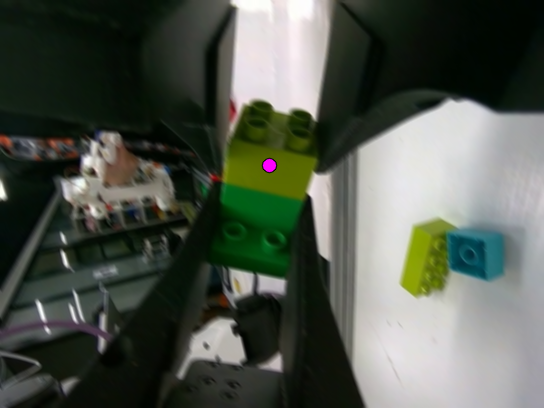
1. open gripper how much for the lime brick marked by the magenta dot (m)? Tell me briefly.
Best guess: 0.03 m.
